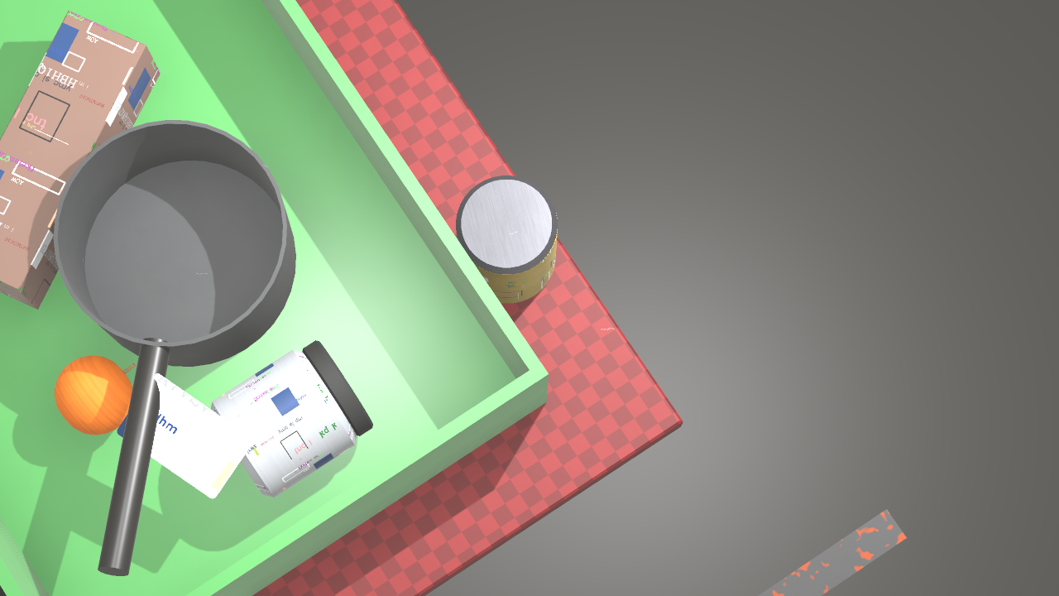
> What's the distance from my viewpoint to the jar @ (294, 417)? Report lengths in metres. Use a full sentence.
In camera coordinates, the jar @ (294, 417) has a depth of 1.63 m.
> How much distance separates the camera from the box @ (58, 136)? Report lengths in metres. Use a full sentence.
The box @ (58, 136) is at a depth of 1.69 m.
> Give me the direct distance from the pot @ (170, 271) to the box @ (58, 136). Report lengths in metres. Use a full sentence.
The estimated distance from the box @ (58, 136) to the pot @ (170, 271) is 0.13 m.
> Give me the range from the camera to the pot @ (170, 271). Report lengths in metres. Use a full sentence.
In this image, the depth of the pot @ (170, 271) is roughly 1.74 m.
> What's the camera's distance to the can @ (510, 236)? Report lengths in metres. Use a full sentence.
As far as I can tell, the can @ (510, 236) is 1.64 m from the camera.
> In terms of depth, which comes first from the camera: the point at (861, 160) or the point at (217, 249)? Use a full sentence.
For the point at (861, 160) versus the point at (217, 249), closer to the camera is the point at (217, 249).
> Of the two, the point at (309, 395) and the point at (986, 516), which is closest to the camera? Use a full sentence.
Between the point at (986, 516) and the point at (309, 395), the nearer to the camera turns out to be the point at (309, 395).
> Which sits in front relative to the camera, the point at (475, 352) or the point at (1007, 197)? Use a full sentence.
Looking at the point at (475, 352) and the point at (1007, 197), what sits nearer the lens is the point at (475, 352).
